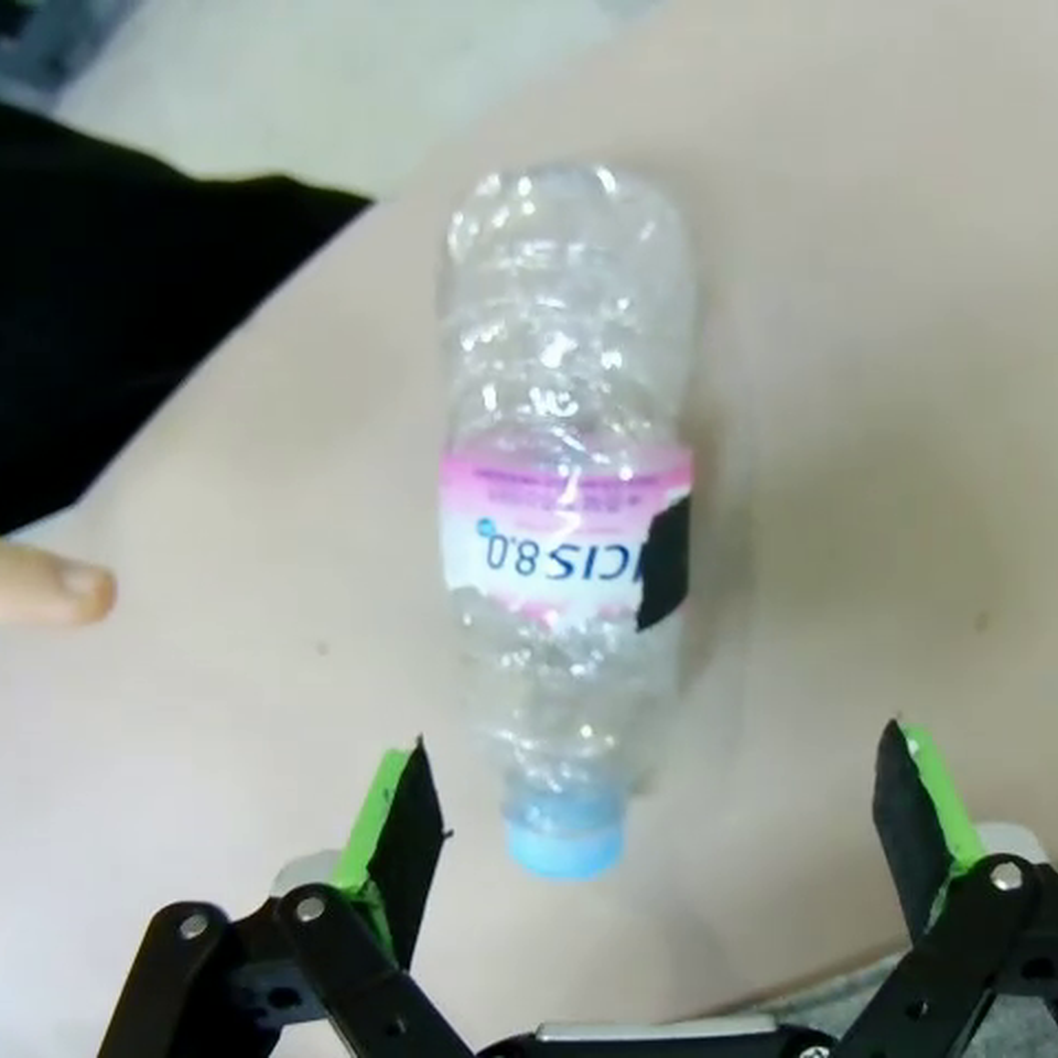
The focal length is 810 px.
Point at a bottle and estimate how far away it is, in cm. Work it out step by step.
Pixel: (567, 303)
Edges: (441, 522), (686, 522)
Span in the image = 686 - 441 = 245 px
Real span ≈ 5.3 cm
Depth = focal length × real span / span in the image = 810 × 5.3 / 245 = 17.5 cm
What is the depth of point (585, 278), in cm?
15.9
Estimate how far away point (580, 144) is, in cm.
18.5
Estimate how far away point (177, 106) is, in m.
1.126
